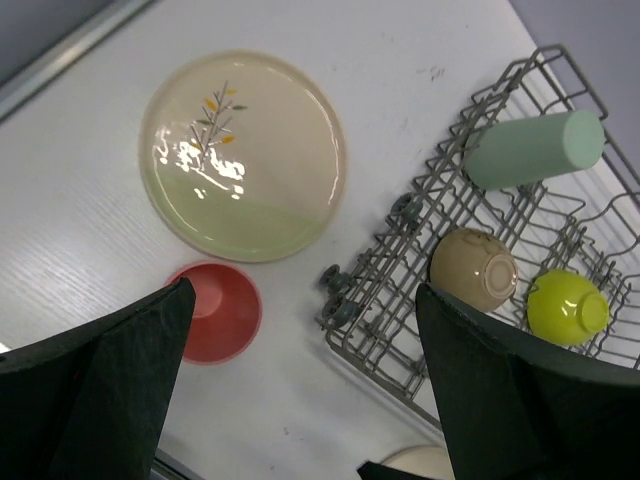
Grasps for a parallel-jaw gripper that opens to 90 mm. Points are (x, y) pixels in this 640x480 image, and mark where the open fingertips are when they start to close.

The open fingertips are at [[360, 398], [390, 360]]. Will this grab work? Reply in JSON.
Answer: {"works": true}

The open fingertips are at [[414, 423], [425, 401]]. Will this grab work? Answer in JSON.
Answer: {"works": false, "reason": "off_balance"}

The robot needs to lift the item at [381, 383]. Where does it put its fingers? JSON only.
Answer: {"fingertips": [[364, 387], [378, 365]]}

